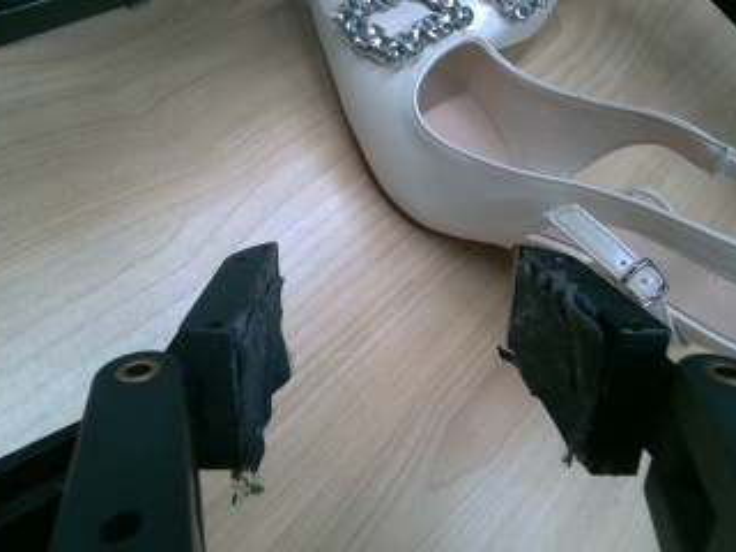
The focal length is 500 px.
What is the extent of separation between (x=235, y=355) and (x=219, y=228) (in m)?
0.120

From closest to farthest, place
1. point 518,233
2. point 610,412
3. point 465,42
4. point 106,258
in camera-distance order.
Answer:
point 610,412 → point 106,258 → point 518,233 → point 465,42

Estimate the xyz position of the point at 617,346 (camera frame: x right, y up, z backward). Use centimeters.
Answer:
(3.6, -1.0, -7.4)

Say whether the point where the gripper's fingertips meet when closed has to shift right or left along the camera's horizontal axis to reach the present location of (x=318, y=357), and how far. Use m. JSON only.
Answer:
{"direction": "left", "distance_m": 0.023}

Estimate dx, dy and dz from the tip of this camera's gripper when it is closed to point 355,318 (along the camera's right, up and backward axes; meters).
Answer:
(-0.010, -0.014, -0.081)

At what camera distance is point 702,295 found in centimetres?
18.1

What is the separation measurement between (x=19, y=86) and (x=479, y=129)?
0.197 metres

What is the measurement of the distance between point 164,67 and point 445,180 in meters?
0.124

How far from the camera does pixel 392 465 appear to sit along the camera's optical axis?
0.581 ft

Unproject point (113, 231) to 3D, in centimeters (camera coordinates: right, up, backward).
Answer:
(-8.8, 1.6, -17.0)

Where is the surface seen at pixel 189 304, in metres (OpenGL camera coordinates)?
(-0.062, -0.010, -0.170)

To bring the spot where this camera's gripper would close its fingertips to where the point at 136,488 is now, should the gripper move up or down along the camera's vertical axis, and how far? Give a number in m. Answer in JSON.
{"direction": "down", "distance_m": 0.020}

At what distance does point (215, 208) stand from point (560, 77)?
0.234 meters

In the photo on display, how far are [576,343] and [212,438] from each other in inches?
2.37

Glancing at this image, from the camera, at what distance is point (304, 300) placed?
0.188 meters

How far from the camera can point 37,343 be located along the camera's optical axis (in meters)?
0.148

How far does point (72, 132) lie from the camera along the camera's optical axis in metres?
0.177

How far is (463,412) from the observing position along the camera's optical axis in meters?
0.196

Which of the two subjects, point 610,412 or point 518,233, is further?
point 518,233

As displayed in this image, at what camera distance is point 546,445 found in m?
0.206

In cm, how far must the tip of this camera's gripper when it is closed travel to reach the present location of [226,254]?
9.1

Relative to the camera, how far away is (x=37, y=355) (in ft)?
0.481

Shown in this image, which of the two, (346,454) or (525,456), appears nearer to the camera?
(346,454)

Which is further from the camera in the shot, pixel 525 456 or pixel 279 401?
pixel 525 456

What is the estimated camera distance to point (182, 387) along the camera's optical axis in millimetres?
67

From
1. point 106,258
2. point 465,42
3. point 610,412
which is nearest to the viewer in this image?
point 610,412

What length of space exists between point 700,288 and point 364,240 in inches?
4.88
